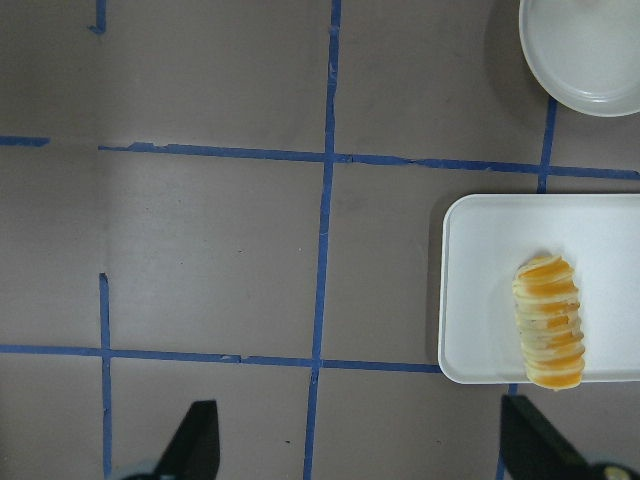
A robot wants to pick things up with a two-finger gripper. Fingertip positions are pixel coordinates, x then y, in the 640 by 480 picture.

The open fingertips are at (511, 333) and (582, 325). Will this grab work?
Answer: Yes

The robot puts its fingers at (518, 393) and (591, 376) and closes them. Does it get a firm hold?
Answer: No

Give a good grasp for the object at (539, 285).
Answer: [[508, 326], [582, 311]]

